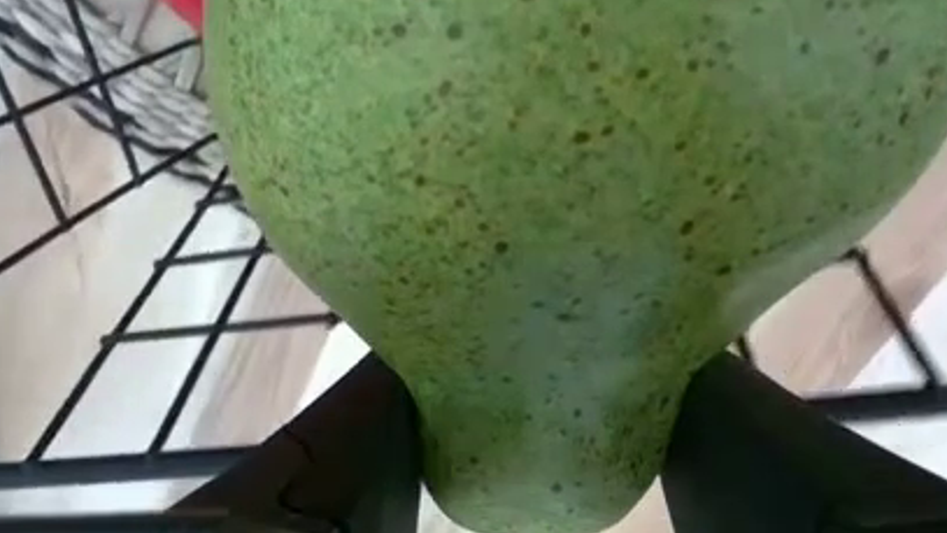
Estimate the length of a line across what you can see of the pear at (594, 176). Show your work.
Real span ~ 6.5 cm
Edge pixels: (238, 176), (915, 176)
Span in pixels = 915 - 238 = 677 px
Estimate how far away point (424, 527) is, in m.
0.31
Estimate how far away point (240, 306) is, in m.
0.27
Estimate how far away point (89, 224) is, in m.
0.26
